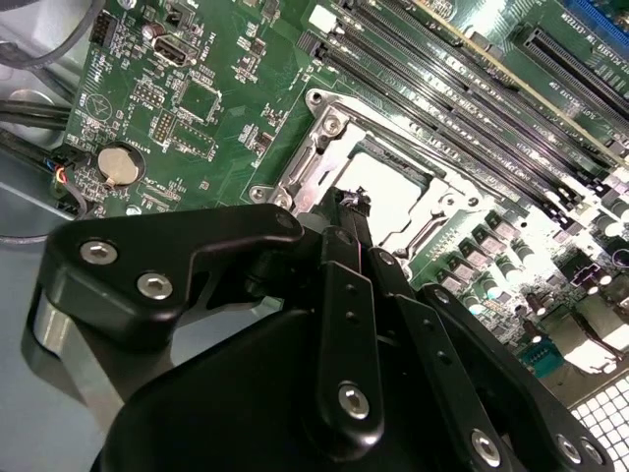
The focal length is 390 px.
Which is nearer in depth, the spot at <421, 257> or the spot at <567, 71>?
(A) the spot at <567, 71>
(B) the spot at <421, 257>
Answer: (A)
Check whether the distance from the camera to the spot at <325, 215> exceeds 8 centimeters.
(A) Yes
(B) No
Answer: (A)
Camera distance of the spot at <15, 179>?
(A) 5.3 centimeters
(B) 10.3 centimeters
(C) 20.4 centimeters
(D) 2.7 centimeters
Answer: (C)
how far the spot at <108, 255> from the spot at <308, 37>
(A) 11.5 centimeters
(B) 7.7 centimeters
Answer: (A)
Is the gap between the camera and the spot at <308, 37> smaller than 6 centimeters?
(A) No
(B) Yes
Answer: (A)
